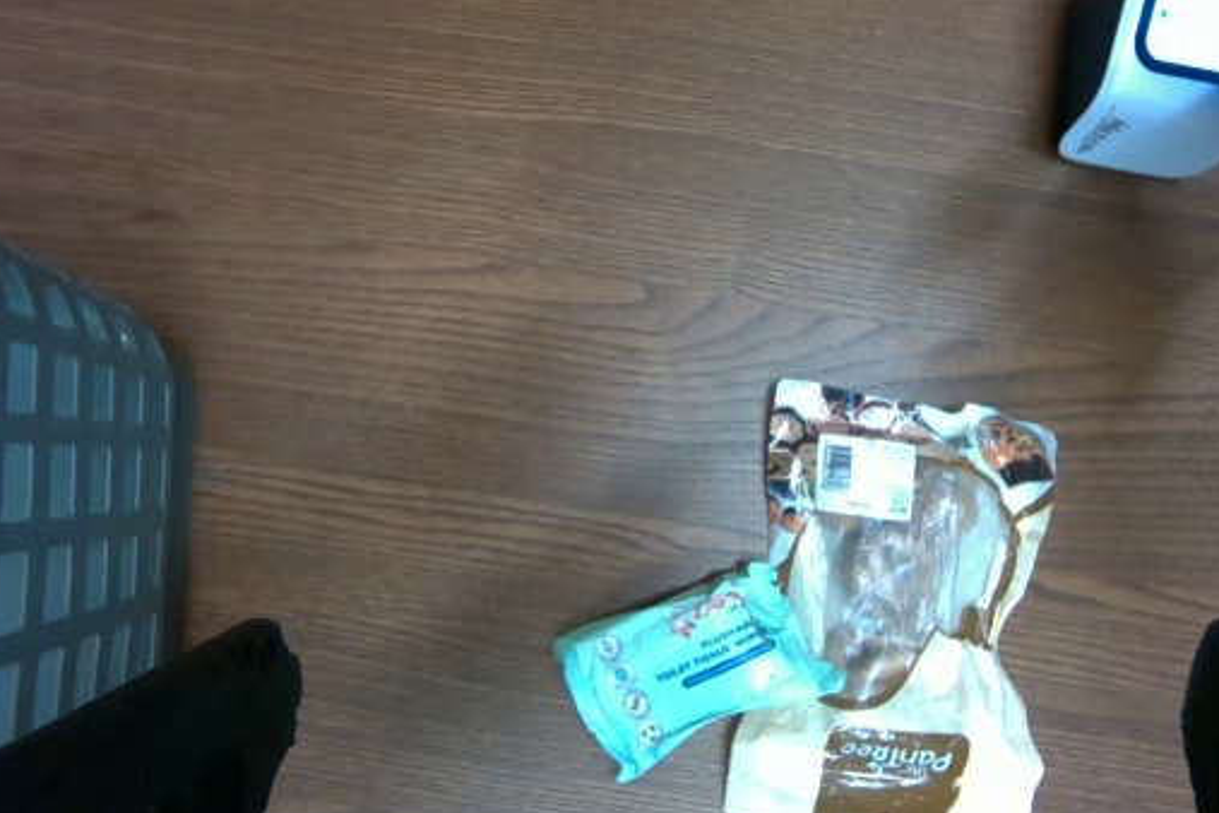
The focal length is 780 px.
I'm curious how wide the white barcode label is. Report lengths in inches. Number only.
1.8
